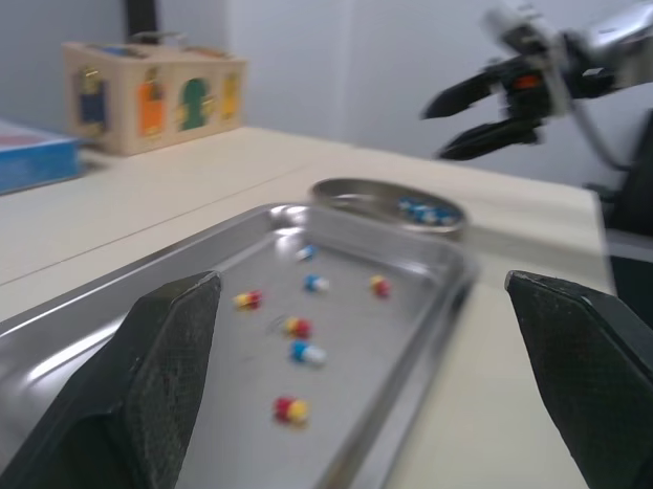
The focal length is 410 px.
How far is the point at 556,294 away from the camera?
0.267ft

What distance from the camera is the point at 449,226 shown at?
429 mm

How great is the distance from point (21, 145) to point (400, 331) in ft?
1.489

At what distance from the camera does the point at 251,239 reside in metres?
0.374

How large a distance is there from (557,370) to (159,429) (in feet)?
0.239

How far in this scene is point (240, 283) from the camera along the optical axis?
12.43 inches

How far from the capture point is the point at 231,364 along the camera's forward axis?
0.771 feet

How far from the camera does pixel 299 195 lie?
19.76 inches

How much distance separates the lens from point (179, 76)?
25.60 inches

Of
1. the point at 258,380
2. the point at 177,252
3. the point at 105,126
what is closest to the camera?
the point at 258,380

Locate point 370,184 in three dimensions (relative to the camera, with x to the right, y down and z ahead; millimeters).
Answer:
(53, -72, 501)

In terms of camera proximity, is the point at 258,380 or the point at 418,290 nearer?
the point at 258,380

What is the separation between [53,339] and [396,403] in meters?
0.188

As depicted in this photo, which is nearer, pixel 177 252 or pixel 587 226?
pixel 177 252

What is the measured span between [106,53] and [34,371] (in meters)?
0.496

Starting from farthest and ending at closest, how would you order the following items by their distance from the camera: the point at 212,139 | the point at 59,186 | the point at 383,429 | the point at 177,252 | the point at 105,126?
the point at 212,139 > the point at 105,126 > the point at 59,186 > the point at 177,252 > the point at 383,429

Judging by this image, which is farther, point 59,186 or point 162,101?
point 162,101

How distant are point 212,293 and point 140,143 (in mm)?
603

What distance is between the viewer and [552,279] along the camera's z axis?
0.090 m

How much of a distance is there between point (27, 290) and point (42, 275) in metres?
0.022

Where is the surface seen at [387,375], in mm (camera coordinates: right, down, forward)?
(34, 74, 233)

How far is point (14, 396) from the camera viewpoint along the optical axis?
7.89 inches

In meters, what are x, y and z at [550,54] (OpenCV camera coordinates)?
(0.183, -0.155, 0.334)
